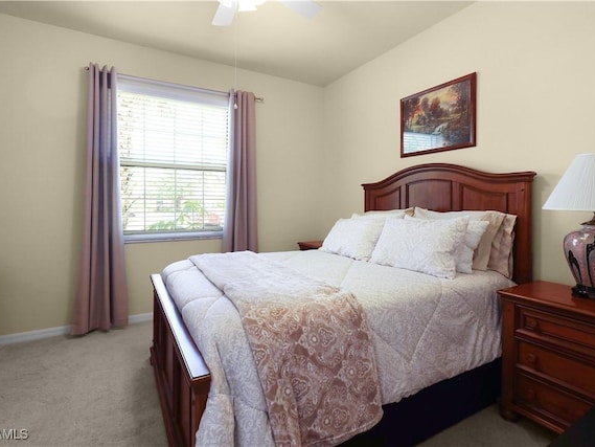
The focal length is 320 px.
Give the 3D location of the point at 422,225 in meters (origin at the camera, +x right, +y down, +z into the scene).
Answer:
(0.81, 0.01, 2.11)

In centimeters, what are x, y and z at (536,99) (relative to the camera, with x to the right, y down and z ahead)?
(153, -79, 212)

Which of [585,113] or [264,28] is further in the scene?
[264,28]

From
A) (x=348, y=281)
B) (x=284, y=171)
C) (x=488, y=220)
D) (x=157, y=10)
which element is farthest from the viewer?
(x=284, y=171)

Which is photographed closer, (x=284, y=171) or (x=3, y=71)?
(x=3, y=71)

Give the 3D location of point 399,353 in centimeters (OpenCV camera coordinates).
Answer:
(44, 56, 142)

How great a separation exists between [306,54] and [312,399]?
3.12m

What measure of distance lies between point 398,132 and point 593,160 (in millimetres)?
1673

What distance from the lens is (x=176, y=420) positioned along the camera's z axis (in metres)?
1.48

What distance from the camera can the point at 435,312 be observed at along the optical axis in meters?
1.58

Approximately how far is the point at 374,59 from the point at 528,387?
3.03 metres

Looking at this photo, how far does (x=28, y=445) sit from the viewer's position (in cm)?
153

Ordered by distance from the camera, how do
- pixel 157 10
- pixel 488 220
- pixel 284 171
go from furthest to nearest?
pixel 284 171
pixel 157 10
pixel 488 220

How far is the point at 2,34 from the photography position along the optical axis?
2.56 meters

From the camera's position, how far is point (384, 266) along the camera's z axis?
215 centimetres

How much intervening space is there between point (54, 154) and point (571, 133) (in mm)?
3811

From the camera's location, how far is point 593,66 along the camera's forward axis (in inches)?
74.0

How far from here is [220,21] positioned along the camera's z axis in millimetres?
2251

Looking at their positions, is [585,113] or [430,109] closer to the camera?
[585,113]

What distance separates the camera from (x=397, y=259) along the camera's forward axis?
210cm

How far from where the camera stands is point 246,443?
1.00 m

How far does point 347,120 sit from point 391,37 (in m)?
0.98

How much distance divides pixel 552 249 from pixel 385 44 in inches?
87.1
